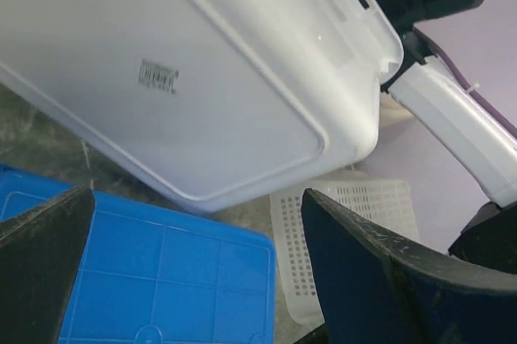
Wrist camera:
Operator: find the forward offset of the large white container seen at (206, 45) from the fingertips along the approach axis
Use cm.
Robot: 16.7cm ahead.
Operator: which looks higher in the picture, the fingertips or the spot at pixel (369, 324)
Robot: The fingertips are higher in the picture.
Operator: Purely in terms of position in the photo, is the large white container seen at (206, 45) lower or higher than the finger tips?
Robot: In the photo, the large white container seen at (206, 45) appears higher than the finger tips.
